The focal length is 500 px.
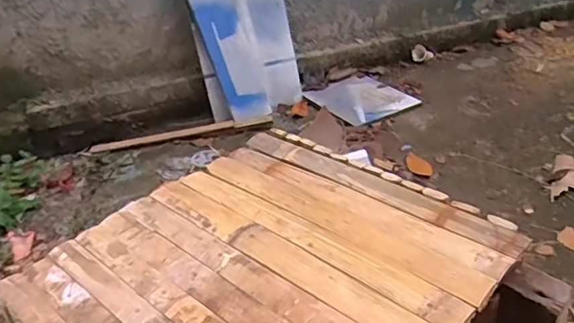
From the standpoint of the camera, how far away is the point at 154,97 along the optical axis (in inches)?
70.39

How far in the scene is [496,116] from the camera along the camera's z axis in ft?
5.50

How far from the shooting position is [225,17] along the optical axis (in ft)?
5.51

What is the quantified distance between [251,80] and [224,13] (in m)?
0.24

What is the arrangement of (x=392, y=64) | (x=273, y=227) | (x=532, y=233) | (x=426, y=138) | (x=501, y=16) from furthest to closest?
1. (x=501, y=16)
2. (x=392, y=64)
3. (x=426, y=138)
4. (x=532, y=233)
5. (x=273, y=227)

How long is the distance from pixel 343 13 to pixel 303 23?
0.553ft

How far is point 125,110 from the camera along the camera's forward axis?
1.78 metres

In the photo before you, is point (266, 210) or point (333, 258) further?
point (266, 210)

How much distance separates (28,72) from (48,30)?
14.9 centimetres

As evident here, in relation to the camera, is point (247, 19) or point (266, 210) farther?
point (247, 19)

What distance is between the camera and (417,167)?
144.4 centimetres

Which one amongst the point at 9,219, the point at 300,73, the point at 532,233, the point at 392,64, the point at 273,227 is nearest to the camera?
the point at 273,227

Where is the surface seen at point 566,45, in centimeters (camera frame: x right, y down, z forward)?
(136.9, -56.9, 230.4)

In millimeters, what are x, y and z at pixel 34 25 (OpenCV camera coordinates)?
(-765, -415, 1605)

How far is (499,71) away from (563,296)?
1751mm

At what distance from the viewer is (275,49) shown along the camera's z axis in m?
1.77

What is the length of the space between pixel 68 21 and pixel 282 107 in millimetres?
729

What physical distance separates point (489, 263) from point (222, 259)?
0.25 meters

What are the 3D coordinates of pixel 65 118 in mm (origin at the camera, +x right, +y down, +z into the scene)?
(-725, -144, 1729)

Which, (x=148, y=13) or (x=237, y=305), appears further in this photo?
(x=148, y=13)

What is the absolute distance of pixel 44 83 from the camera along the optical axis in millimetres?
1687

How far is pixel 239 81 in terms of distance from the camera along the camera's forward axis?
173.7 cm

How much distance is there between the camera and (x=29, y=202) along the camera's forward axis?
1499 millimetres
